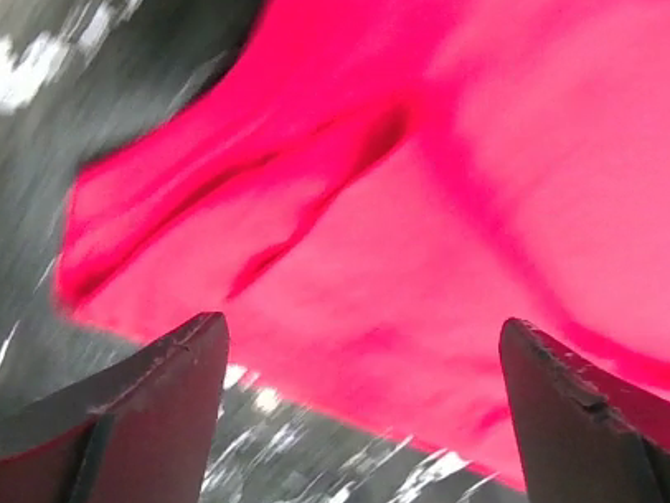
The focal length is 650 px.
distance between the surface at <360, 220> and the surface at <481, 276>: 0.070 metres
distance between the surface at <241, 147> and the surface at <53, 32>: 0.068 metres
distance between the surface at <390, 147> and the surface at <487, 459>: 0.199 metres
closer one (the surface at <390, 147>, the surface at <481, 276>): the surface at <390, 147>
